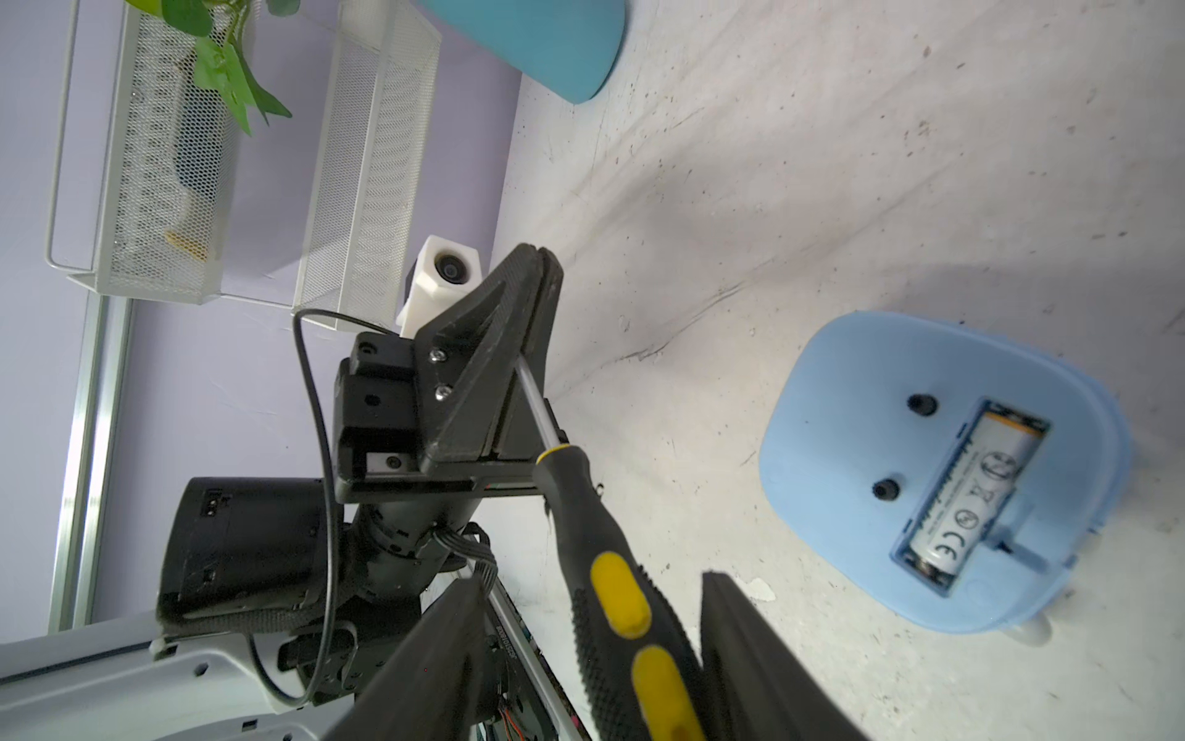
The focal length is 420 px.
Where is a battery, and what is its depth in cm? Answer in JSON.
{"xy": [968, 494], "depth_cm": 12.9}
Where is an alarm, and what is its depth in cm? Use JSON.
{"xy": [852, 462], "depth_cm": 15.4}
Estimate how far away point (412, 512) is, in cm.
19.2
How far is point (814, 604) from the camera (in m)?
0.196
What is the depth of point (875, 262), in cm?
19.2
